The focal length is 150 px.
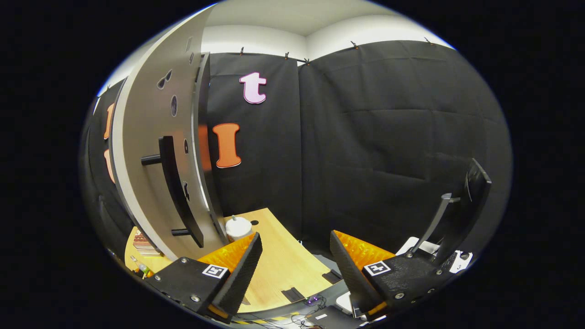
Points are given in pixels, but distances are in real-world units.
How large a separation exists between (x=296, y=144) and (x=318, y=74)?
0.679m

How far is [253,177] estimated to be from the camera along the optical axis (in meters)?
1.019

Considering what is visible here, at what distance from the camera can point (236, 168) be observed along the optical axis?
3.083ft

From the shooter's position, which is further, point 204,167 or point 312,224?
point 312,224

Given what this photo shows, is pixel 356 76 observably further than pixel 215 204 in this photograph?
Yes

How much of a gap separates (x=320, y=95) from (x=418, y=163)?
0.842m

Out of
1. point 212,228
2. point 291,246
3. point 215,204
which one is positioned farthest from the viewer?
point 291,246

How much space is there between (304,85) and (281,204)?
115.6 centimetres

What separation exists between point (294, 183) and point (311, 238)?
615mm

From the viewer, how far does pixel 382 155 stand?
63.6 cm

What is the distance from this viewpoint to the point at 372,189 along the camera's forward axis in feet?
2.282

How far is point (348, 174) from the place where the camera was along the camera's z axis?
82.1cm

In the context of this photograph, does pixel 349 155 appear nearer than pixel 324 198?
Yes

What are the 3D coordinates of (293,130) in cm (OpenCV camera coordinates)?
(-0.5, -32.9, 111.1)

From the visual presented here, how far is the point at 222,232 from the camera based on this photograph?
464 mm

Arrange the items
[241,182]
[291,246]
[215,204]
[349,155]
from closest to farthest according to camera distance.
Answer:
[215,204]
[291,246]
[349,155]
[241,182]

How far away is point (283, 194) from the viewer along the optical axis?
117.3 cm

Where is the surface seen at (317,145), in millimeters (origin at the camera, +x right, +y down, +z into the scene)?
(169, -179, 1030)

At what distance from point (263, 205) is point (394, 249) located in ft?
3.254

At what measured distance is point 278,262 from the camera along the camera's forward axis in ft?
1.670

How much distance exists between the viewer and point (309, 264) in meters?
0.489

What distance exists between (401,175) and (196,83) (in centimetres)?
91.7

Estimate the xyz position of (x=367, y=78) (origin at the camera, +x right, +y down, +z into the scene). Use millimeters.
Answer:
(426, -590, 616)
